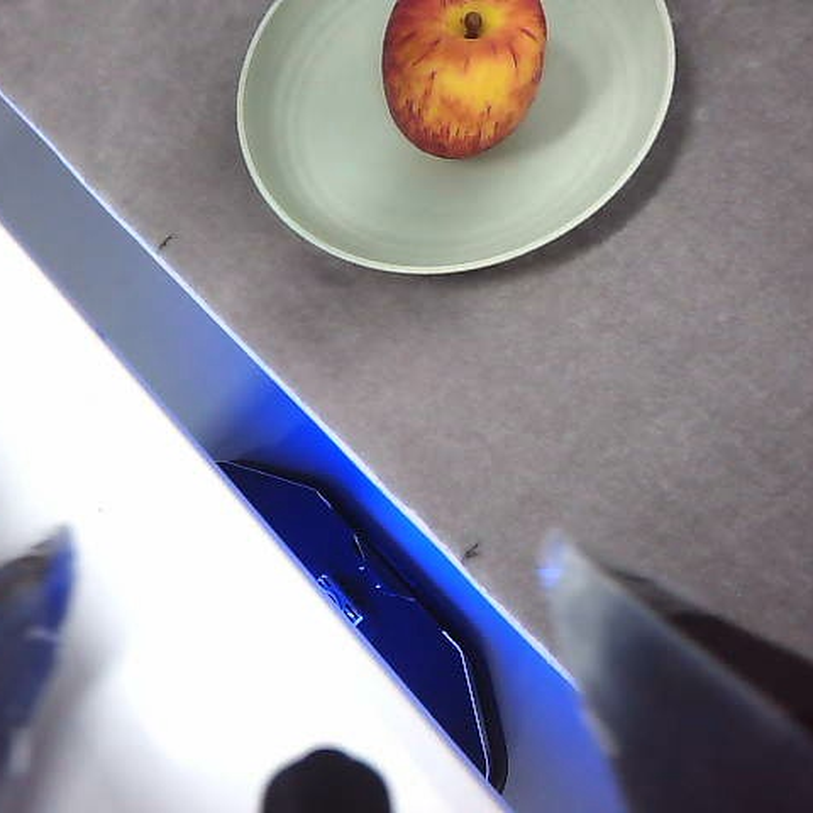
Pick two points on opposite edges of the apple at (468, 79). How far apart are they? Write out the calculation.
True span ≈ 6.6 cm
Edge pixels: (383, 79), (541, 79)
Span in the image = 541 - 383 = 158 px
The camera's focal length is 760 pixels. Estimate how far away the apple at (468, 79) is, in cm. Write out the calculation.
Distance = focal length * true span / span in the image = 760 * 6.6 / 158 = 31.7 cm
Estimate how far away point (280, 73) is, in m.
0.40
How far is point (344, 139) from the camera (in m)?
0.39
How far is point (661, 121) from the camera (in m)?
0.33
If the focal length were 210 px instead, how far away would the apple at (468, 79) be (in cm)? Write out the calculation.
Distance = focal length * true span / span in the image = 210 * 6.6 / 158 = 8.8 cm
